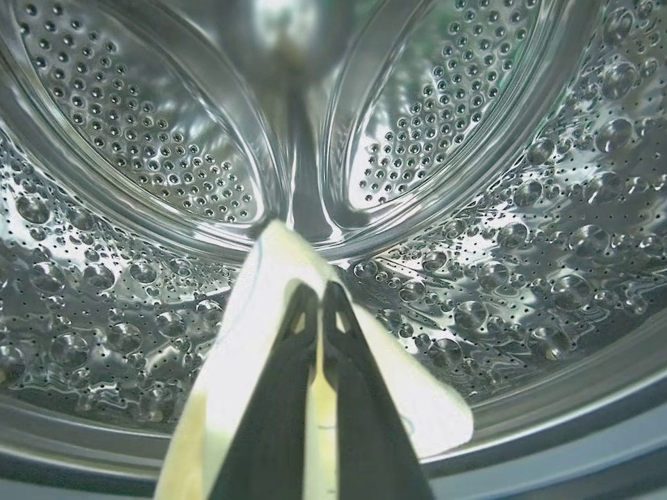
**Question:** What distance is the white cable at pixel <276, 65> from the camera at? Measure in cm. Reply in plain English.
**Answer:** I can't answer that: there isn't a white cable in the photo.

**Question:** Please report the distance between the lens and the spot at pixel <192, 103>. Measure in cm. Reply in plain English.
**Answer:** Looking through the camera, the spot at pixel <192, 103> is about 30.6 cm away.

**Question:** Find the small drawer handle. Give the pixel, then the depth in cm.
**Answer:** I can't tell, because I don't see any small drawer handle.

